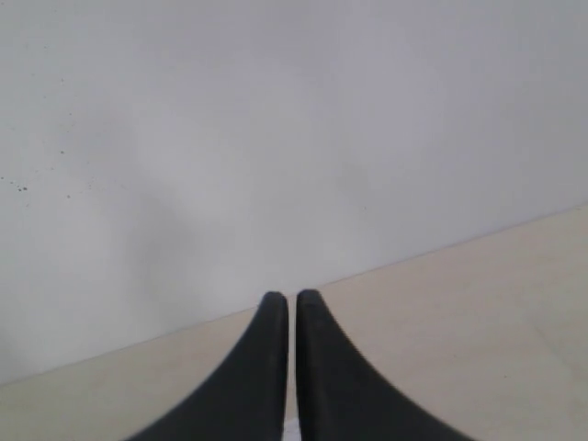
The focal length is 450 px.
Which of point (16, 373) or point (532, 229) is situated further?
point (16, 373)

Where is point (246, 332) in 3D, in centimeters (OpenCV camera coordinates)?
(-0.9, 2.6, 9.4)

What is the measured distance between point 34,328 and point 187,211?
0.384m

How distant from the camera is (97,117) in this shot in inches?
26.63

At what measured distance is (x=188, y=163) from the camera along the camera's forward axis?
689 millimetres

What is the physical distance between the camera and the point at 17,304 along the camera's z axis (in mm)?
811

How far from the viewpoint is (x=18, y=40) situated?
0.649m

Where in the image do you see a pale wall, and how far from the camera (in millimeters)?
[277, 138], 665 millimeters

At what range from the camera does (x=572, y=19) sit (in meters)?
0.577

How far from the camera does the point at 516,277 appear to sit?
1.860 ft

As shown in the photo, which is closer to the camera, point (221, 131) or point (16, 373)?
point (221, 131)

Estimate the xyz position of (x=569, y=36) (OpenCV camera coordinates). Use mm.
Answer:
(353, -214, 584)

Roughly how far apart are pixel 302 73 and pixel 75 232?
0.451m

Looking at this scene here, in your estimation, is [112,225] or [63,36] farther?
[112,225]

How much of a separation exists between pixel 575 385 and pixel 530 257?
0.237 metres

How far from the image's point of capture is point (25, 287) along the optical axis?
0.797 metres

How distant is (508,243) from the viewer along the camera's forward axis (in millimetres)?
653

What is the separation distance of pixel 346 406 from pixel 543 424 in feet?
1.251
